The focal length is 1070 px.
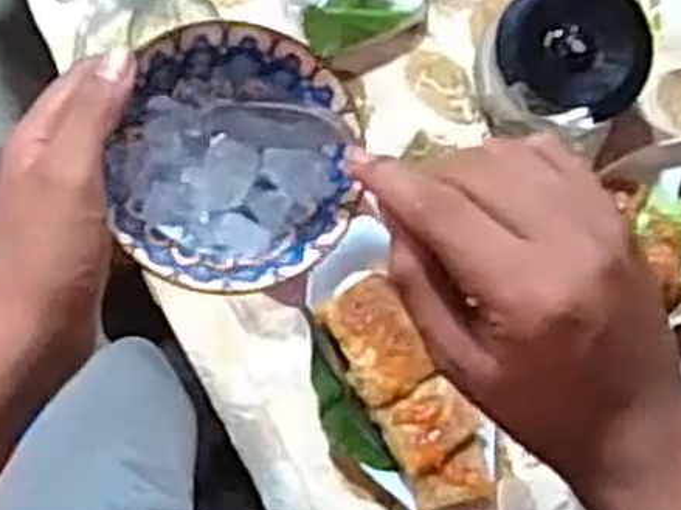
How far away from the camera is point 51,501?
677mm

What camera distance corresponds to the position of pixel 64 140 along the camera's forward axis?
1.313 ft

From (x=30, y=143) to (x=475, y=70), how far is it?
53.3 centimetres

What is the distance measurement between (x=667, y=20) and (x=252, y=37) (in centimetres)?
54.5

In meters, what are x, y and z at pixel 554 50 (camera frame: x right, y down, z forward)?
(0.155, -0.152, 0.792)

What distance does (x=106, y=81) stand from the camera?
41.0 cm

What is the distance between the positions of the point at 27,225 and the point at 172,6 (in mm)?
470

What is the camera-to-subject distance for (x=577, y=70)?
0.792 metres

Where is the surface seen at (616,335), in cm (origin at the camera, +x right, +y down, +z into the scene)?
(8.6, 2.4, 35.1)

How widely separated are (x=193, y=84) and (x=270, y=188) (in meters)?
0.057

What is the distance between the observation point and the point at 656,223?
863mm

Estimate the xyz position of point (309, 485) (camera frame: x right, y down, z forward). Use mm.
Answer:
(-27, 180, 864)

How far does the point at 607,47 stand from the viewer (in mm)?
801

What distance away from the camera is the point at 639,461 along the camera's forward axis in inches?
14.59

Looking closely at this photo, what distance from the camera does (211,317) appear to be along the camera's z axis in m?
0.868

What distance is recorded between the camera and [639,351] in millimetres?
363
